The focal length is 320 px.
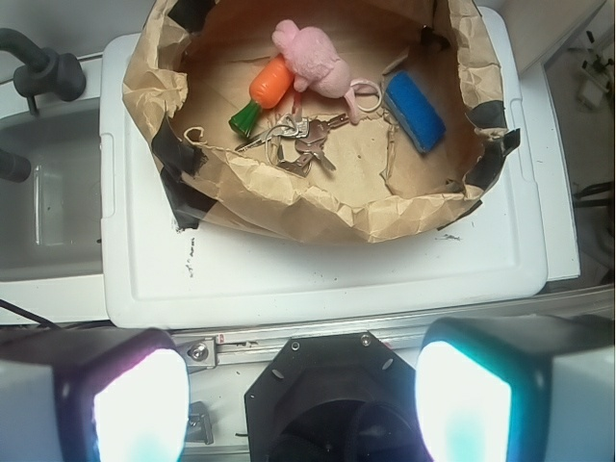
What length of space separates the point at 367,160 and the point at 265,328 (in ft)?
0.599

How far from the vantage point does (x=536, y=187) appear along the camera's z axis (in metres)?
0.288

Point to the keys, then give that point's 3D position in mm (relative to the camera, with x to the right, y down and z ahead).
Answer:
(294,140), at (1, -90, 298)

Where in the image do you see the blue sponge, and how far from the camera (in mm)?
(416, 110), 274 mm

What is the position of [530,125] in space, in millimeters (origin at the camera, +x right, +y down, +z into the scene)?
(233, -108, 292)

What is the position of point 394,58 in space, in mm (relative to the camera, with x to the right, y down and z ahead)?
(96, -168, 293)

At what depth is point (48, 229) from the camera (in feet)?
1.077

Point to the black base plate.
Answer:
(337, 405)

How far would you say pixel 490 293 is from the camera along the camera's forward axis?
28.4 cm

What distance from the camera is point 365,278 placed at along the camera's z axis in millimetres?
286

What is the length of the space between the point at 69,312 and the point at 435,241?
36.4cm

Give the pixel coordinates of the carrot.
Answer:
(265, 87)

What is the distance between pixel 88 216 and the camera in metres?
0.328

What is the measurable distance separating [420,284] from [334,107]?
0.184m

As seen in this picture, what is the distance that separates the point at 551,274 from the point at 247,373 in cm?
30.1

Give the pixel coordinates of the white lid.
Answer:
[318, 270]

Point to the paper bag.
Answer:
(290, 197)

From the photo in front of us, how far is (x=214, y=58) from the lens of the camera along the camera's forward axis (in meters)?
0.306

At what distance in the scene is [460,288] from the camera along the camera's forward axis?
28.4 cm

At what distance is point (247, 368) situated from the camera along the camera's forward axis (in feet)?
0.953
